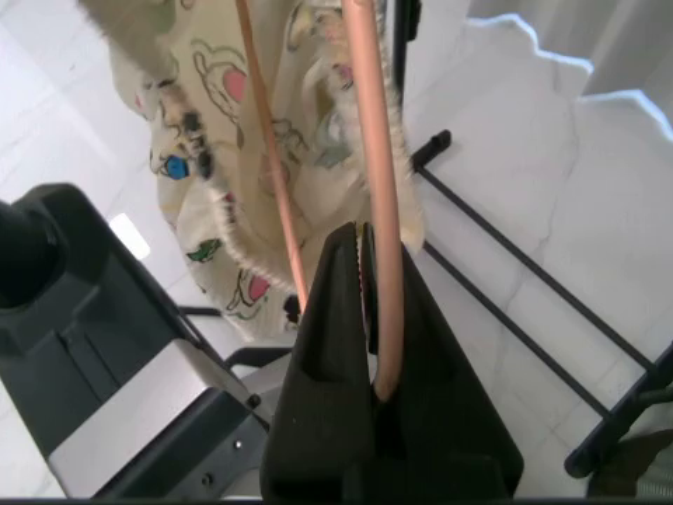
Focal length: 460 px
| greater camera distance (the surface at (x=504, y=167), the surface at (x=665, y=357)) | the surface at (x=504, y=167) |
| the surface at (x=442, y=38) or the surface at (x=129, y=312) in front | the surface at (x=129, y=312) |
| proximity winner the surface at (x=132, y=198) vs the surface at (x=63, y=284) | the surface at (x=63, y=284) |
